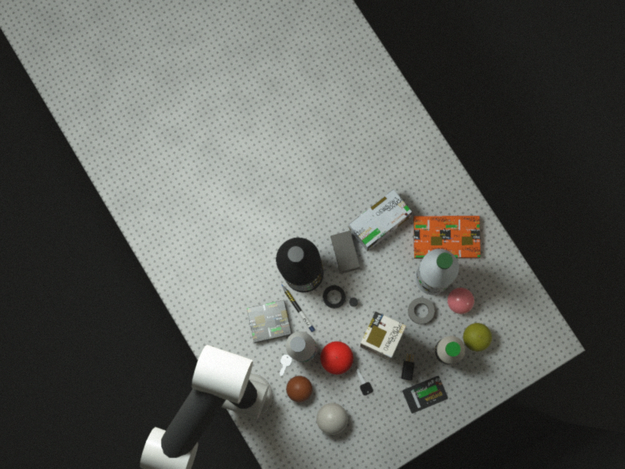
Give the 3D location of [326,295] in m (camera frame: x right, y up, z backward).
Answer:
(0.030, -0.133, -2.174)

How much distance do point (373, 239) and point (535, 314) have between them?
0.391m

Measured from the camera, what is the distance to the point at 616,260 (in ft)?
9.751

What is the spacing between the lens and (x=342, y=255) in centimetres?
216.3

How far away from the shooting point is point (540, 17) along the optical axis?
3.095m

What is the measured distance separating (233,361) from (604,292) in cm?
169.5

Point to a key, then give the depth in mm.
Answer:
(365, 385), 2156 mm

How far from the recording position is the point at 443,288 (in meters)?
2.066

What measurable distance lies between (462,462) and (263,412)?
985mm

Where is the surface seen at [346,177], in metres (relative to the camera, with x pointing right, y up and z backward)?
(0.076, 0.128, -2.231)

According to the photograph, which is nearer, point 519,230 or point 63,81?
point 63,81

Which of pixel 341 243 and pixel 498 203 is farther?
pixel 498 203

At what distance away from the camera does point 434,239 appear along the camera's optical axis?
7.153ft

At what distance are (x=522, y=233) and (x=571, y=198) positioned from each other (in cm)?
18.2

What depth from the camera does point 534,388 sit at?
2.925 meters

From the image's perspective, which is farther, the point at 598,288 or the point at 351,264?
the point at 598,288

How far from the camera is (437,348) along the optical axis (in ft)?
6.815

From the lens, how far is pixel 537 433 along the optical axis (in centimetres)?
290.6
